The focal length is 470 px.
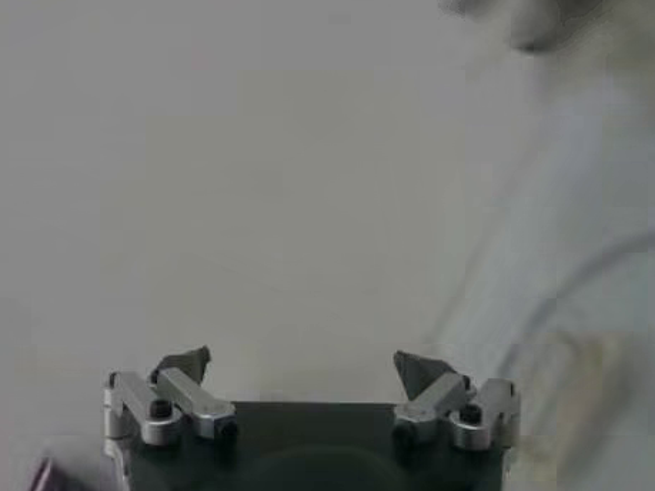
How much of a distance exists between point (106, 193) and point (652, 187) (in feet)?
2.23

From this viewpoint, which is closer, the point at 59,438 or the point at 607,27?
the point at 607,27

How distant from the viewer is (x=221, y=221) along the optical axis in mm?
704

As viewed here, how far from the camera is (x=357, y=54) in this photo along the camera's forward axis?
2.217 ft

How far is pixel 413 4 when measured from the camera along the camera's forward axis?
0.67 m

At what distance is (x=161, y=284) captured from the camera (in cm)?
71.5

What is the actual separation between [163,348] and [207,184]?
26.9 cm

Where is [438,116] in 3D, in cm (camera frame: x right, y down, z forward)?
(15.6, -18.3, 68.1)

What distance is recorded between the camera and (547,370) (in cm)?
43.5

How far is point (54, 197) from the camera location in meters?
0.70

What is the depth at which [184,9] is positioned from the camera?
673 millimetres

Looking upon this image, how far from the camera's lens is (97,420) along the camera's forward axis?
0.74 meters

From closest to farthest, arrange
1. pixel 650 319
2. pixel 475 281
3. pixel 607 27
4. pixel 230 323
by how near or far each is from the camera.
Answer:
1. pixel 607 27
2. pixel 650 319
3. pixel 475 281
4. pixel 230 323

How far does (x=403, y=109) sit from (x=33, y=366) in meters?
0.71

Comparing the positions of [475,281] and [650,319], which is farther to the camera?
[475,281]

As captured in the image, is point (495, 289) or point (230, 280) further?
point (230, 280)

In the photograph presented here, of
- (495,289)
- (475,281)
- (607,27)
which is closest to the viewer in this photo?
(607,27)

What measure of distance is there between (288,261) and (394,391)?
25.3 cm

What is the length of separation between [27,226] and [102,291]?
0.16 m

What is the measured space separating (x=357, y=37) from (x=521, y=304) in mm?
423

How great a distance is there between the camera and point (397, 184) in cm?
69.1

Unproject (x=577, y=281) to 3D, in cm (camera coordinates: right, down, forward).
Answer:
(22.9, 3.4, 45.4)

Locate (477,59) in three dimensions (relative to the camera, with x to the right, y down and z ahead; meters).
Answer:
(0.100, -0.126, 0.326)
